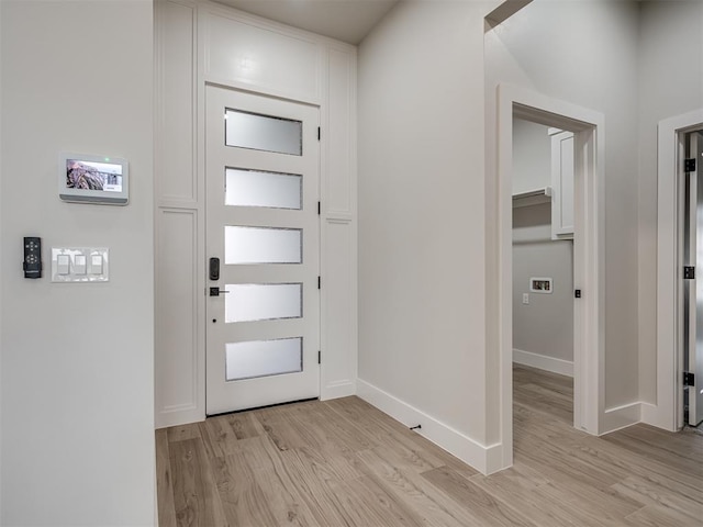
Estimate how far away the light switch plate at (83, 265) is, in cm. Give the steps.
Edge pixels: (51, 264), (108, 264)
Real span ≈ 19.1 cm
Apparent span = 108 - 51 = 57 px
Focal length ≈ 370 px
Distance from the camera = focal length * real span / apparent span = 370 * 19.1 / 57 = 124.0 cm
